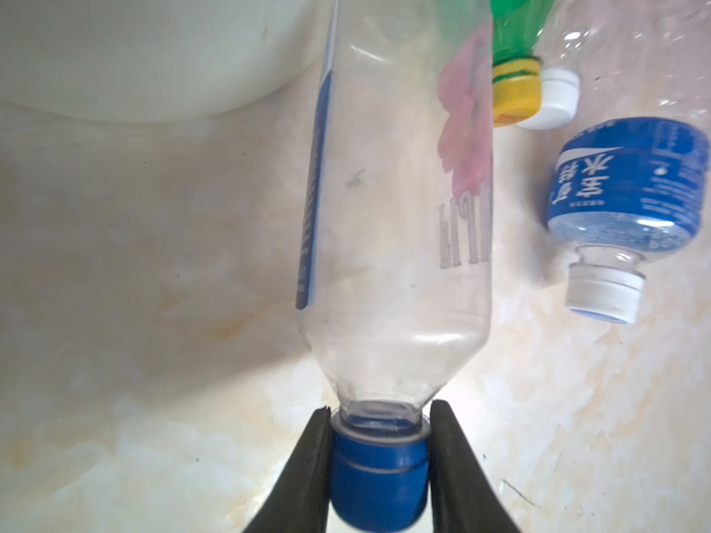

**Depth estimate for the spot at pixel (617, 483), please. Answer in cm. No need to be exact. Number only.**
19

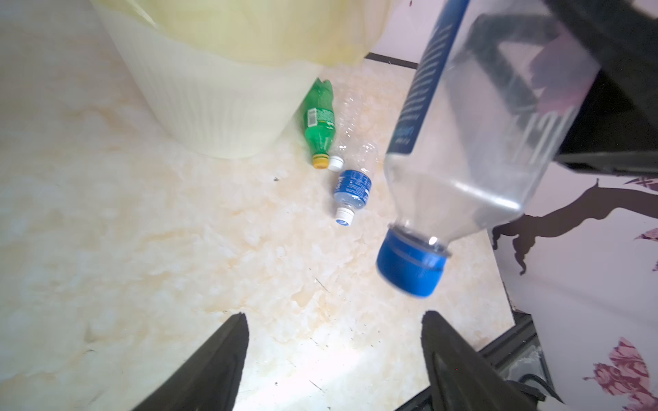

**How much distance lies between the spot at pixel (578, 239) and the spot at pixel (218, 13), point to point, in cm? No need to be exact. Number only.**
78

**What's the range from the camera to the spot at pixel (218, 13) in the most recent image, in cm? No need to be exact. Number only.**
14

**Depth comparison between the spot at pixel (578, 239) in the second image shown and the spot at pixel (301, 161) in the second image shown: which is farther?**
spot at pixel (578, 239) in the second image shown

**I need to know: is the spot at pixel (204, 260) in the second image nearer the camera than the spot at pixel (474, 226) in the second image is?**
nope

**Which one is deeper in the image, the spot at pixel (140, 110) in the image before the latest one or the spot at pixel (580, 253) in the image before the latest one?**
spot at pixel (580, 253) in the image before the latest one

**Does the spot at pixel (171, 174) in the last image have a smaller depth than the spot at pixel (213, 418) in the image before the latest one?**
nope

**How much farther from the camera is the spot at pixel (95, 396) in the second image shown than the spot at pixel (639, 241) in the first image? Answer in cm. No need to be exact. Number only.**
13

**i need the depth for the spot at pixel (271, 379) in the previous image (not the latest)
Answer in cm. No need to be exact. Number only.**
14

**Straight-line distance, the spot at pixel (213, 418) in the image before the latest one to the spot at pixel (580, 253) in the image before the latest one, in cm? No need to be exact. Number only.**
19

